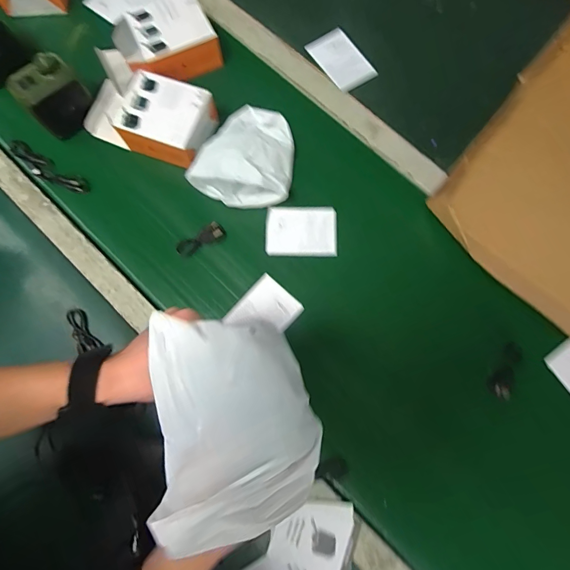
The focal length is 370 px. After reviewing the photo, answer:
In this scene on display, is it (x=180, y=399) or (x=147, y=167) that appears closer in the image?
(x=180, y=399)

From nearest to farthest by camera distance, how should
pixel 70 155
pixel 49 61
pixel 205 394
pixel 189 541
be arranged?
pixel 189 541 < pixel 205 394 < pixel 49 61 < pixel 70 155

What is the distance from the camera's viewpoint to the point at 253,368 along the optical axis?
25.1 cm

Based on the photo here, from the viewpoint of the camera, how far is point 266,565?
45.1cm

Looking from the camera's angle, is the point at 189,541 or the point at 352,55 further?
the point at 352,55

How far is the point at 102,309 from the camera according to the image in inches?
20.64

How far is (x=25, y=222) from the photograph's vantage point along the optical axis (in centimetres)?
56.0

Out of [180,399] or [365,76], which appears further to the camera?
[365,76]

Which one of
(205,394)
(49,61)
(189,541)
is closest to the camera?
(189,541)

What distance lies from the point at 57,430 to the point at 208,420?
0.33 m

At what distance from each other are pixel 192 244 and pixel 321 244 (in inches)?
7.39

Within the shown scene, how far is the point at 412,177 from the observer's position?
56.2 centimetres

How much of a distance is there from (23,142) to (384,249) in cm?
58.4

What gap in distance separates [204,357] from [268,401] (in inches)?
2.05

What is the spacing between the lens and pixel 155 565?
267mm

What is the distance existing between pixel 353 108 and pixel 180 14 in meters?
0.30

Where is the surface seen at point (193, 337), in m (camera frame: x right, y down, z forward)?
(-0.063, 0.036, 0.256)

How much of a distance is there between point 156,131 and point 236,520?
1.610 feet

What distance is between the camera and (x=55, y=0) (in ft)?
2.02

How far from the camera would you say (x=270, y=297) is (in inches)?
20.71

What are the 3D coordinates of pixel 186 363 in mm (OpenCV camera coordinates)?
(-68, 54, 258)

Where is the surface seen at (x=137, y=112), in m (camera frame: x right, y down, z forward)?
(-0.208, -0.243, 0.528)

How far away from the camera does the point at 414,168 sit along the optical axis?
0.56m
